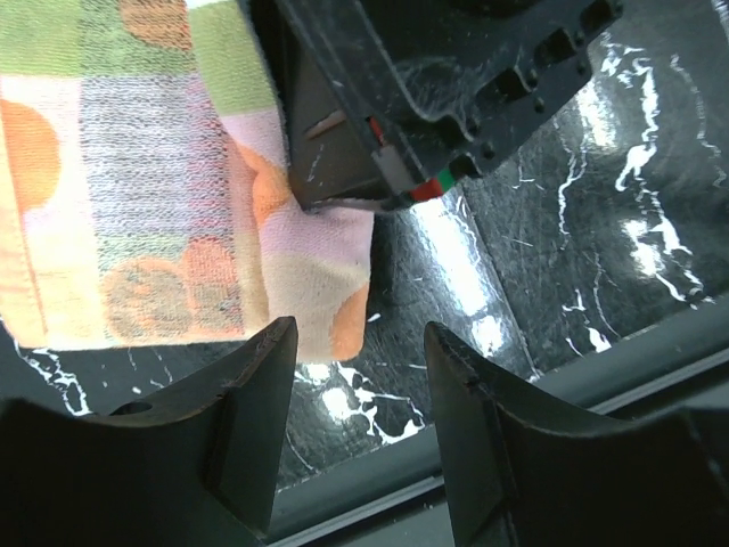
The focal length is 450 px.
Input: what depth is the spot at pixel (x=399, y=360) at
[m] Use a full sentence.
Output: The spot at pixel (x=399, y=360) appears at a camera distance of 0.212 m.
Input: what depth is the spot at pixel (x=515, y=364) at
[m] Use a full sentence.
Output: The spot at pixel (x=515, y=364) appears at a camera distance of 0.214 m.
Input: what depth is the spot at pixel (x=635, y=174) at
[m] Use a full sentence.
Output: The spot at pixel (x=635, y=174) appears at a camera distance of 0.193 m.
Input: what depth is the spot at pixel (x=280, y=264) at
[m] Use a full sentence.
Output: The spot at pixel (x=280, y=264) appears at a camera distance of 0.169 m.
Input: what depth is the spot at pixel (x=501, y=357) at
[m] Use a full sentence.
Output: The spot at pixel (x=501, y=357) appears at a camera distance of 0.213 m.
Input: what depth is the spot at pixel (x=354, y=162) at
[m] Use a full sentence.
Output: The spot at pixel (x=354, y=162) appears at a camera distance of 0.120 m.
